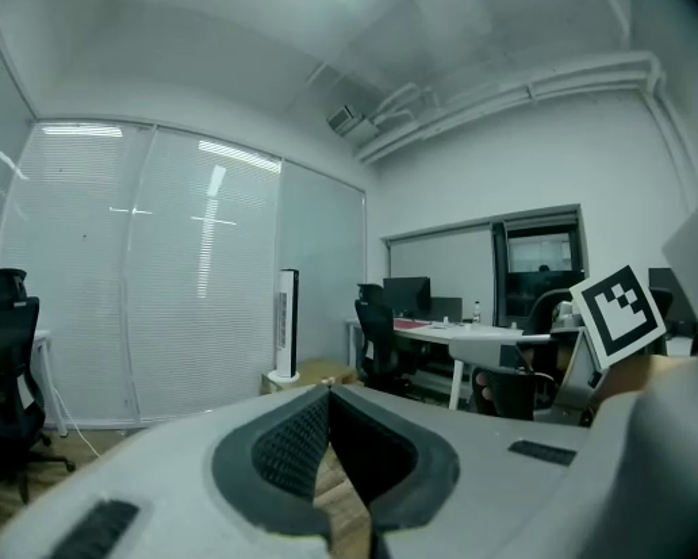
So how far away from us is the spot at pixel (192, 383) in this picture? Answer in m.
Maybe 1.19 m.
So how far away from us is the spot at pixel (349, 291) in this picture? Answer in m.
Maybe 2.34 m.
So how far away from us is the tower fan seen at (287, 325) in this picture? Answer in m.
Maybe 1.45 m.
